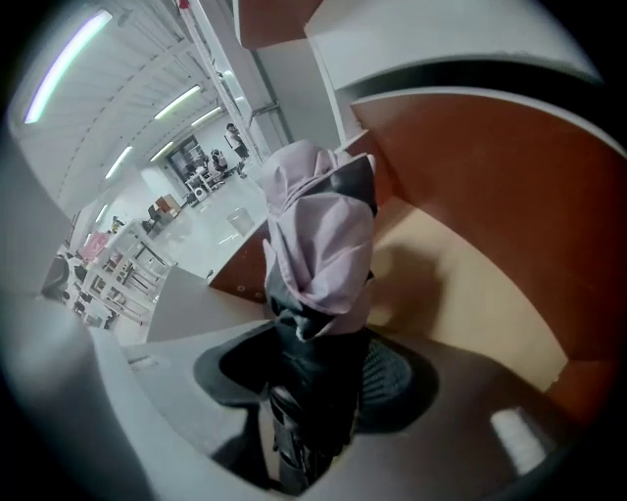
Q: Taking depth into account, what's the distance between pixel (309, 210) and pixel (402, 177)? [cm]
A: 14
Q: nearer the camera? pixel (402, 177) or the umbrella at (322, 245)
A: umbrella at (322, 245)
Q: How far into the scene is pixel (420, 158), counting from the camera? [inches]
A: 4
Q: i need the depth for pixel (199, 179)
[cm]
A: 333
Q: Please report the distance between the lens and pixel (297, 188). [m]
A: 0.07
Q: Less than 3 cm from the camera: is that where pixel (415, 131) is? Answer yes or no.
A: no
